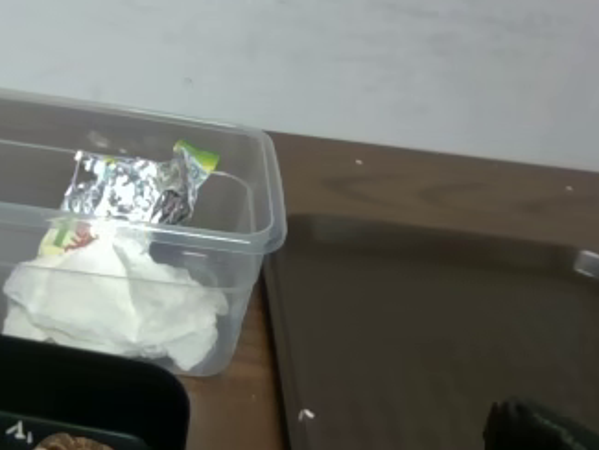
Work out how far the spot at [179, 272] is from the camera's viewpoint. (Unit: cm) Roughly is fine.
Somewhere near 27 cm.
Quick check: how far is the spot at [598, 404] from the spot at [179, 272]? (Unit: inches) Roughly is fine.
Best guess: 10 in.
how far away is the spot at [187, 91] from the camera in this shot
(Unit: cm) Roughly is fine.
59 cm.
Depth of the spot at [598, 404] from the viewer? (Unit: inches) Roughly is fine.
About 15 in.
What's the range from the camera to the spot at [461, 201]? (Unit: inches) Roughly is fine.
Roughly 23 in.
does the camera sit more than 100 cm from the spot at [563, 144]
no
